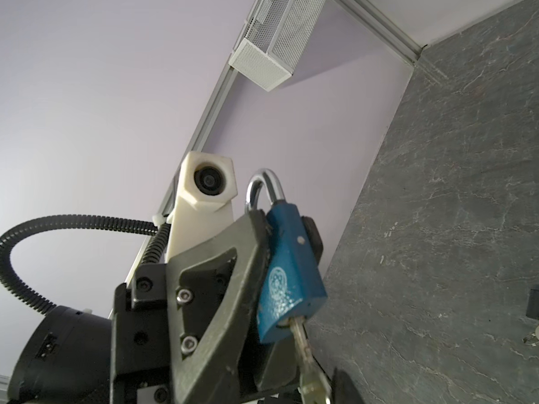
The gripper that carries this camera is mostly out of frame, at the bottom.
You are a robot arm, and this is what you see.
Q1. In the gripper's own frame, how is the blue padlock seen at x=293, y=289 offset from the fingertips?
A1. right by 0.004 meters / up by 0.023 meters / forward by 0.016 meters

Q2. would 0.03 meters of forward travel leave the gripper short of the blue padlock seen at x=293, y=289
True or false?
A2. false

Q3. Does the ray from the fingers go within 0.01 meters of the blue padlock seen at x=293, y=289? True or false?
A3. false

